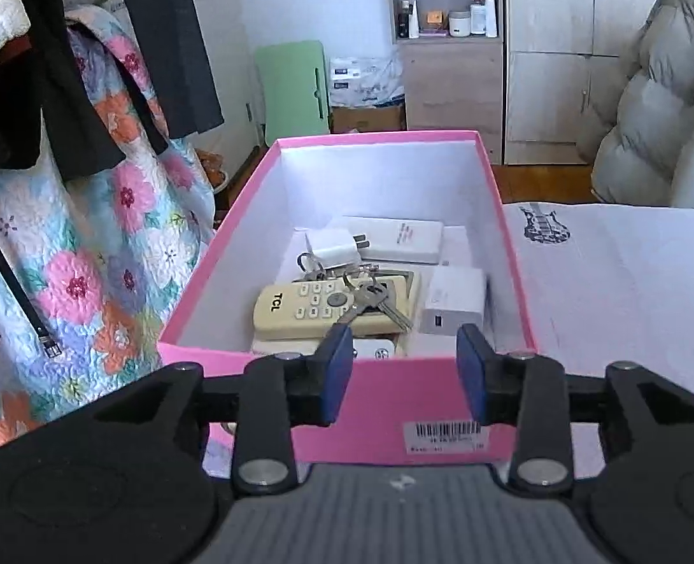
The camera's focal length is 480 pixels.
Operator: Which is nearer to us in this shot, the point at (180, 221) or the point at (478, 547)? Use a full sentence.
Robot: Comparing the point at (180, 221) and the point at (478, 547), the smaller distance from the camera belongs to the point at (478, 547).
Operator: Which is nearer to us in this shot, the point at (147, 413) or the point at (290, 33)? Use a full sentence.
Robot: Comparing the point at (147, 413) and the point at (290, 33), the smaller distance from the camera belongs to the point at (147, 413).
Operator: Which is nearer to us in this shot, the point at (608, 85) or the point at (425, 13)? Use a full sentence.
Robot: Comparing the point at (608, 85) and the point at (425, 13), the smaller distance from the camera belongs to the point at (608, 85).
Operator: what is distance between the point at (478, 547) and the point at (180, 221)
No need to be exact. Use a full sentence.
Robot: The Euclidean distance from the point at (478, 547) to the point at (180, 221) measures 1.3 metres.
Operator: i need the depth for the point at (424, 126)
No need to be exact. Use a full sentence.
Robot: The point at (424, 126) lies at roughly 2.1 metres from the camera.
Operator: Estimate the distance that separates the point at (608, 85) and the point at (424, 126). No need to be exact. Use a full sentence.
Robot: From the point at (608, 85) to the point at (424, 126) it is 1.0 metres.
